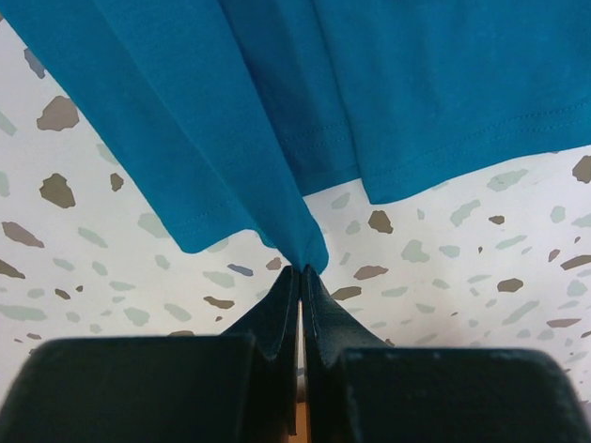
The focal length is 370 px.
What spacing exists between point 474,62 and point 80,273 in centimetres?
22.6

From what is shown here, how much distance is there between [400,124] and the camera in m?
0.161

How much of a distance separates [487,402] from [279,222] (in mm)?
109

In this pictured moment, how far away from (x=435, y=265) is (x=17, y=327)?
26.9cm

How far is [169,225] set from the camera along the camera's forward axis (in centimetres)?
18.2

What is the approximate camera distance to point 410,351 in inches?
1.28

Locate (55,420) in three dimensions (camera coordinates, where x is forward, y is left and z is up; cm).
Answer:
(3.0, 1.9, -1.6)

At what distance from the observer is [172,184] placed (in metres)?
0.171

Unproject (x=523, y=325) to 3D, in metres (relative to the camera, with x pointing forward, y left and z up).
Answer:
(0.278, -0.177, -0.080)

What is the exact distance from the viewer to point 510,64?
14.8 cm

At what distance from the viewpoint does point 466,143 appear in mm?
168

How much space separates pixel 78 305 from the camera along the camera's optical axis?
229mm

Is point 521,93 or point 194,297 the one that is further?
point 194,297

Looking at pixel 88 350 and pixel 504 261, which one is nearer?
pixel 88 350

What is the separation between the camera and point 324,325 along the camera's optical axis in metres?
0.085

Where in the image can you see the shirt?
(371, 82)

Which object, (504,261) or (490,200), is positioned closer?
(490,200)

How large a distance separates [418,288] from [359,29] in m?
0.165
